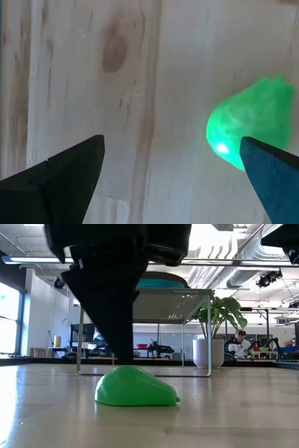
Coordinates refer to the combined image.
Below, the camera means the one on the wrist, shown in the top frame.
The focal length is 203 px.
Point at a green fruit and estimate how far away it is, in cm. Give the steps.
Location: (254, 121)
Edges: (211, 146), (293, 103)
Size in pixels = √((293 − 211)² + (146 − 103)²) = 93 px
Real size ≈ 5.4 cm
Distance from the camera = focal length × real size ÷ size in pixels = 203 × 5.4 ÷ 93 = 11.8 cm
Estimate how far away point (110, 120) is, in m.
0.15
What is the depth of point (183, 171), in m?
0.14
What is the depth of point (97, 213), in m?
0.16
